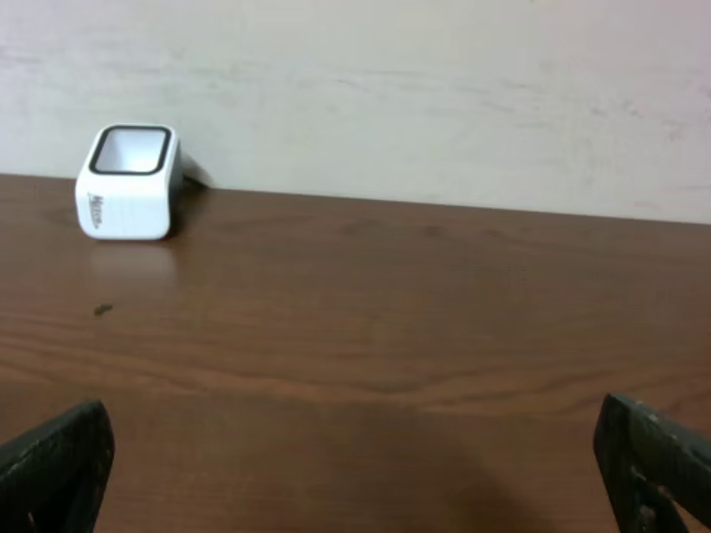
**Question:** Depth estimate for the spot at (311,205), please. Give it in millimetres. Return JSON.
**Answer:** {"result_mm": 592}

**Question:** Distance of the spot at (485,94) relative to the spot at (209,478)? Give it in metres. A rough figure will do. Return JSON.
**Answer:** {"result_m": 0.48}

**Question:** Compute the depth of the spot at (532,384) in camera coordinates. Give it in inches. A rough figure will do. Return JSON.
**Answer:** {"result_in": 14}

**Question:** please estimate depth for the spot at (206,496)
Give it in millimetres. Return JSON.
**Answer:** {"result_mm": 258}

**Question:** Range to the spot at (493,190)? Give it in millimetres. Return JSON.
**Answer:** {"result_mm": 607}

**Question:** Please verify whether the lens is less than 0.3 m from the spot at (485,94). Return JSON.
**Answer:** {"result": false}

